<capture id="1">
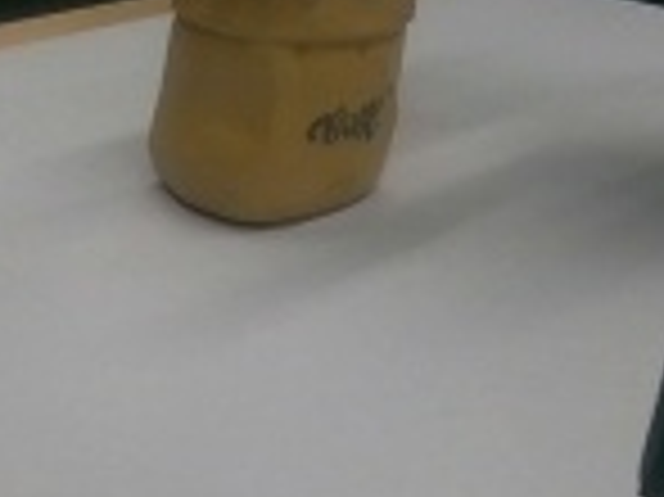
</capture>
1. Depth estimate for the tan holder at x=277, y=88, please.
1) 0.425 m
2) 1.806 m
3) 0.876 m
1)
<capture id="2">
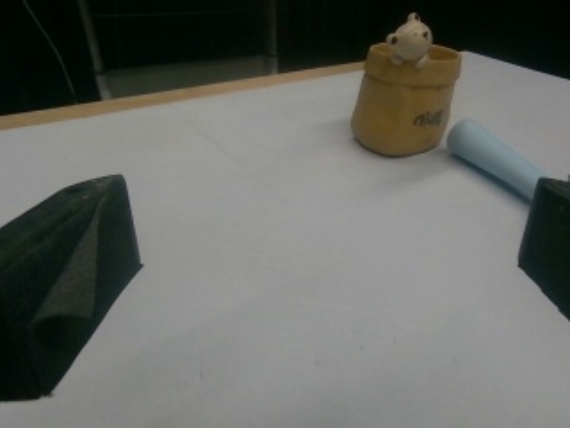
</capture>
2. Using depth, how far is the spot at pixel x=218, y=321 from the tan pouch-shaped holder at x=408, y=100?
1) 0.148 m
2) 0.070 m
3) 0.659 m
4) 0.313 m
4)
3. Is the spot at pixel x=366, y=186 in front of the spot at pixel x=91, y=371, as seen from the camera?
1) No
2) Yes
1)
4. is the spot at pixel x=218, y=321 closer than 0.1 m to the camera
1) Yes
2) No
2)
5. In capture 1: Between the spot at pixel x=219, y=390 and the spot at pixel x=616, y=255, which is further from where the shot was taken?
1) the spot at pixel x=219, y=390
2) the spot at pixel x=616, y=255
2)
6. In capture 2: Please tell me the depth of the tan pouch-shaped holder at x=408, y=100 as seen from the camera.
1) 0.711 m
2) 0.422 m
2)
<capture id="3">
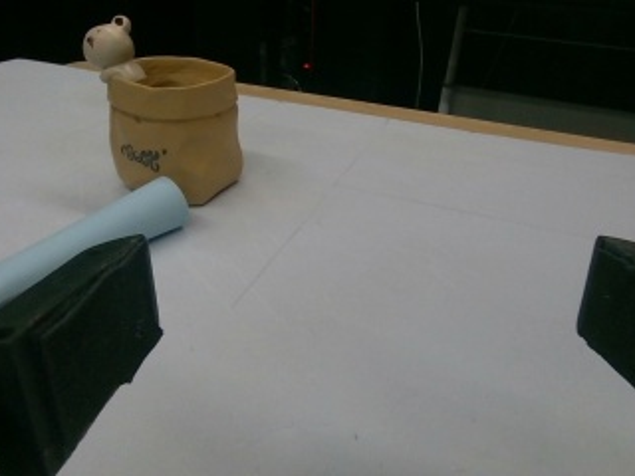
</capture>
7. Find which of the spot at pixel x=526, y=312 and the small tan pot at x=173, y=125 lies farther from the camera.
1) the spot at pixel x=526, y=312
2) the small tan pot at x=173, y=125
2)
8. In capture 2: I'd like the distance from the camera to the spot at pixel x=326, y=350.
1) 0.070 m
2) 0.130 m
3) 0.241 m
3)
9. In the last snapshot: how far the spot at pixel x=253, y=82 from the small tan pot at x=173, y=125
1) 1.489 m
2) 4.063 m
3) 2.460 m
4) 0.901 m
1)
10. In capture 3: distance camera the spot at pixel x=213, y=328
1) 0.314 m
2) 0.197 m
2)
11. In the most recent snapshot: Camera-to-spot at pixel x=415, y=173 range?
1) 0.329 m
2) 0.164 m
1)
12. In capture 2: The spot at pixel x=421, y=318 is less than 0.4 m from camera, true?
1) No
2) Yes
2)
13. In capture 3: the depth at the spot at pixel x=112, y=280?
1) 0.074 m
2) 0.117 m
1)
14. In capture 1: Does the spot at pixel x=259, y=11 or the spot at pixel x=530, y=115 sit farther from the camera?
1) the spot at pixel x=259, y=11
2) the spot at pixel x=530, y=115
2)
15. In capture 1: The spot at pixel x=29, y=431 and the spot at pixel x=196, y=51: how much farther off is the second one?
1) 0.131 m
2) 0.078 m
1)
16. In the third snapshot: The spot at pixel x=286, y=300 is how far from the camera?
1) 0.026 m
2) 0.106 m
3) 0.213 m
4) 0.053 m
3)
